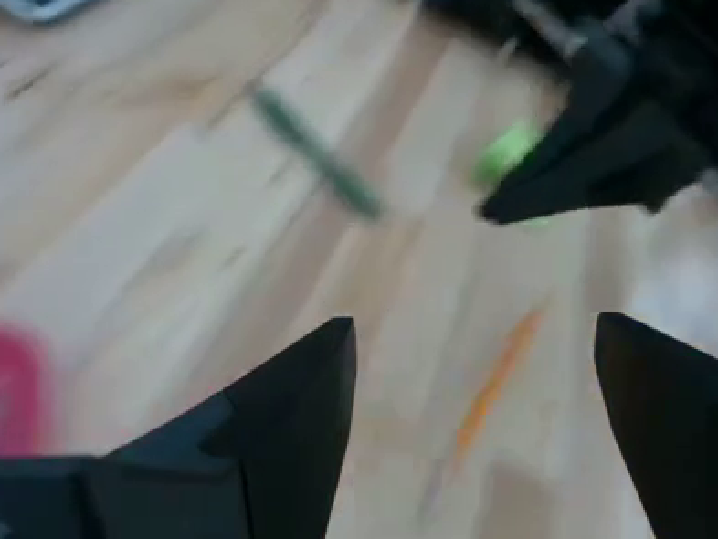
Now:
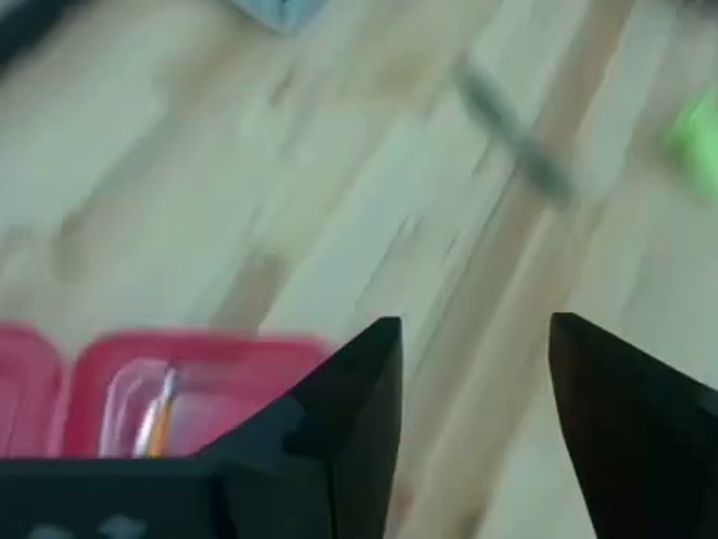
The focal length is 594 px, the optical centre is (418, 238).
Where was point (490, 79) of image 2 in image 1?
[289, 101]
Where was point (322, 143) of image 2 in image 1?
[73, 142]
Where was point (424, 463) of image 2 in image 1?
hidden
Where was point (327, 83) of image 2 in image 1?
[89, 86]
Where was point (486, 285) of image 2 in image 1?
[280, 300]
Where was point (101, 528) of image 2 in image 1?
on the gripper
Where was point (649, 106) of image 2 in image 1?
[461, 140]
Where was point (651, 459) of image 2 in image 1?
on the gripper
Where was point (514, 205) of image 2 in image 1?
[315, 218]
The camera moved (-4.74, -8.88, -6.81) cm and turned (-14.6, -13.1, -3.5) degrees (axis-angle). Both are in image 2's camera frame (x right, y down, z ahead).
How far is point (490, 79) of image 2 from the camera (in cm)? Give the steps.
Match in image 1: (289, 101)
Lens distortion: small
With the camera's turn undone = (289, 101) rotated by (14.6, 13.1, 3.5) degrees = (436, -72)
Parallax in y = -72 - 79 = -151 px
Pixels from centre = -72 - 238 = -310 px
Depth = (focal length * move down - pixels from centre * move ahead) / parallax = (594 * (-8.88) - (-310) * (-6.81)) / (-151) = (-5274.72 - 2111.1) / (-151) = -7385.82 / (-151) = 48.9 cm
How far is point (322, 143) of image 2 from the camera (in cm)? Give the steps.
Match in image 1: (73, 142)
Lens distortion: small
With the camera's turn undone = (73, 142) rotated by (14.6, 13.1, 3.5) degrees = (228, -23)
Parallax in y = -23 - 143 = -166 px
Pixels from centre = -23 - 238 = -261 px
Depth = (focal length * move down - pixels from centre * move ahead) / parallax = (594 * (-8.88) - (-261) * (-6.81)) / (-166) = (-5274.72 - 1777.41) / (-166) = -7052.13 / (-166) = 42.5 cm
